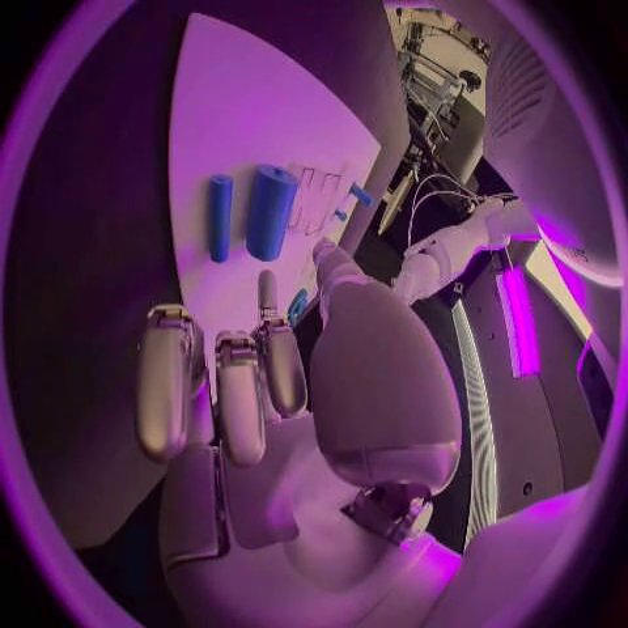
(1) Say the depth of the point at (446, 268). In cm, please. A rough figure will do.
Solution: 35 cm.
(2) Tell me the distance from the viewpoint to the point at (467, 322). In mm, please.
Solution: The camera is 2103 mm from the point at (467, 322).
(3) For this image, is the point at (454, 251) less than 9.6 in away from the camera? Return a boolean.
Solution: false
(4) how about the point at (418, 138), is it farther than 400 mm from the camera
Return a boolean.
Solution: true
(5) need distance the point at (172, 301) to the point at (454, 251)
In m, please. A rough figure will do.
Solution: I'd say 0.54 m.
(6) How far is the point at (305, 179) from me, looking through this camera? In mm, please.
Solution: The camera is 150 mm from the point at (305, 179).
